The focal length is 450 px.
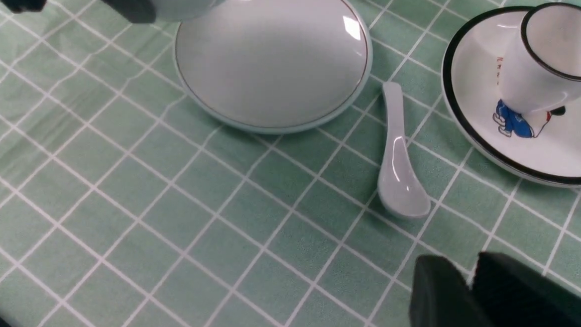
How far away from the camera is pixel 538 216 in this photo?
377 mm

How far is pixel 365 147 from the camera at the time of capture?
400mm

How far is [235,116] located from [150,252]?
13.1 centimetres

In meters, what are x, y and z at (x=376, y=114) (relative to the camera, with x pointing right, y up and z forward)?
(0.079, 0.045, 0.414)

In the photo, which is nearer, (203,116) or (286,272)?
(286,272)

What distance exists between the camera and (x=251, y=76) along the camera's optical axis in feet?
1.363

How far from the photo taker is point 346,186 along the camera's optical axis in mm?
383

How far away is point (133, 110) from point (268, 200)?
0.149 m

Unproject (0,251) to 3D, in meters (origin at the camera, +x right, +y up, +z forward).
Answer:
(-0.223, -0.067, 0.351)

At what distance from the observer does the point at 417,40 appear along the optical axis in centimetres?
45.3

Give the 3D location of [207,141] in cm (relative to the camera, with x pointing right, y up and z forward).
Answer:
(-7.3, 1.9, 39.6)

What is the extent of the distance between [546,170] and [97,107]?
39.1 cm

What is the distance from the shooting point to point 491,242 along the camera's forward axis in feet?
1.199

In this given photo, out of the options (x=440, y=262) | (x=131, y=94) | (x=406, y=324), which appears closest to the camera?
(x=440, y=262)

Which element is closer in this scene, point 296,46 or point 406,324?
point 406,324

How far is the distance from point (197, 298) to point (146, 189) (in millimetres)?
101

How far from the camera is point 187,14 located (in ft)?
1.065

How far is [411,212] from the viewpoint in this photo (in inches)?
13.83

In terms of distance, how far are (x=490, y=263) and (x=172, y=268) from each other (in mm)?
287

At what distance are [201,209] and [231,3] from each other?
0.208m

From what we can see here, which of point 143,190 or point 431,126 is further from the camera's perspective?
point 431,126

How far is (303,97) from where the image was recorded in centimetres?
40.2

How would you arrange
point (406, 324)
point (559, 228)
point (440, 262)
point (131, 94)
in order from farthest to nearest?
point (131, 94), point (559, 228), point (406, 324), point (440, 262)
